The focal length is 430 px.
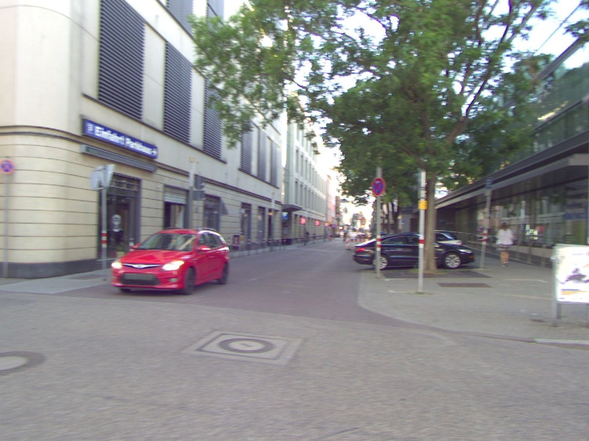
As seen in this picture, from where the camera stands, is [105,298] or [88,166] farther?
[88,166]

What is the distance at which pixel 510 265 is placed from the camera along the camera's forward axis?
16485mm

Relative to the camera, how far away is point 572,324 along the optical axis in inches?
287

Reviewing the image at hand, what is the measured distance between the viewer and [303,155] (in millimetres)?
65399

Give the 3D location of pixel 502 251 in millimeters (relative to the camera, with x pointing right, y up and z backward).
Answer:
(8271, -1198, -18390)

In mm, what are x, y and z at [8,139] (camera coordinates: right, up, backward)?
(-8331, 2283, -11904)

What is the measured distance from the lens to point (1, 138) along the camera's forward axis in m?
11.8

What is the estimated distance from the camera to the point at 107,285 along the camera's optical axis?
34.4 feet

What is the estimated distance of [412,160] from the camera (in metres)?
13.8

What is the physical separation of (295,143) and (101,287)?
1938 inches

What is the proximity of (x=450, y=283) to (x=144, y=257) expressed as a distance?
7785 millimetres

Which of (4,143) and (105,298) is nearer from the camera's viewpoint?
(105,298)

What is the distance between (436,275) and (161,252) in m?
8.46

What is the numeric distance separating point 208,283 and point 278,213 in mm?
34710

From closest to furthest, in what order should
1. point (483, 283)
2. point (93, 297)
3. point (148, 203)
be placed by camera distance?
point (93, 297), point (483, 283), point (148, 203)

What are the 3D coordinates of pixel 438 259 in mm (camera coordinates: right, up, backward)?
(5650, -1504, -17938)

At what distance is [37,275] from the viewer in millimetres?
12067

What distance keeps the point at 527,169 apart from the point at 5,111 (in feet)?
61.9

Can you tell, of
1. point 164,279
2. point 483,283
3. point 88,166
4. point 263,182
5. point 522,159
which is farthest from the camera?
point 263,182

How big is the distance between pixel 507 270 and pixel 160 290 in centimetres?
1112

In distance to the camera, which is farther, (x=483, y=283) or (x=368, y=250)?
(x=368, y=250)

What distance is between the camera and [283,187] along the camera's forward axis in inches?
2127

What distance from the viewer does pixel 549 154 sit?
1886 centimetres
